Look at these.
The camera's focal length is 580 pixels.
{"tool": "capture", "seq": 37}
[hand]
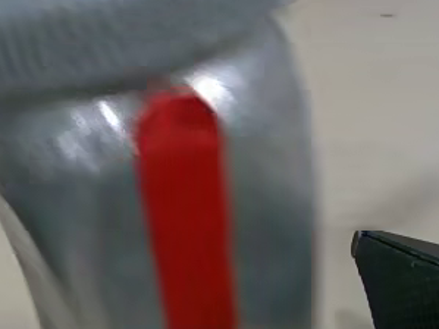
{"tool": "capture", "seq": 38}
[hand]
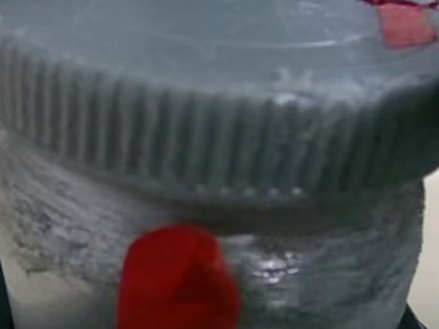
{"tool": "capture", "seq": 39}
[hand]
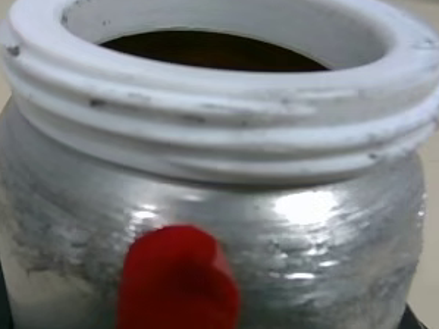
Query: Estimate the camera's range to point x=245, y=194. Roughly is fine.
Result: 5 cm
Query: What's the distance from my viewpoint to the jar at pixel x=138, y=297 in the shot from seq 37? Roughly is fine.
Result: 7 cm
